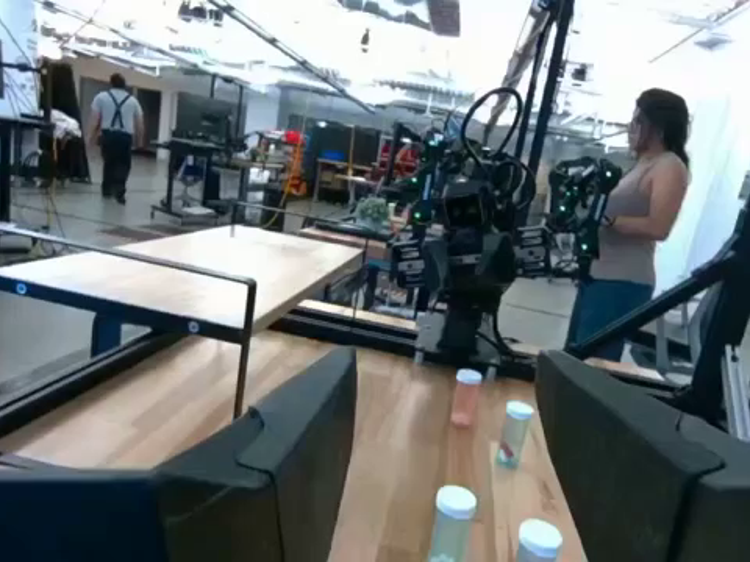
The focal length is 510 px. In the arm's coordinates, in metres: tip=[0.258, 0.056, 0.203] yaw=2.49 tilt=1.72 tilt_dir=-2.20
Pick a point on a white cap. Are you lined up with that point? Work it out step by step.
White cap: pixel (457, 500)
Spot straight below the gripper: below the picture
Offset right in the picture ≈ 0.049 m
Offset up in the picture ≈ 0.197 m
Picture right, in the arm's axes = (cos(yaw), sin(yaw)) = (cos(2.49), sin(2.49)) = (-0.795, 0.606)
Picture up, in the arm's axes = (-sin(yaw), cos(yaw)) = (-0.606, -0.795)
Move = offset right × picture right + offset up × picture up = 0.049 × (-0.795, 0.606) + 0.197 × (-0.606, -0.795) = (-0.158, -0.127) m
Goal = tip + move = (0.258, 0.056) + (-0.158, -0.127) = (0.100, -0.071) m
Distance to move = √((-0.158)² + (-0.127)²) = 0.203 m
Lined up (within 0.02 m)? 0.203 ≥ 0.02, so no
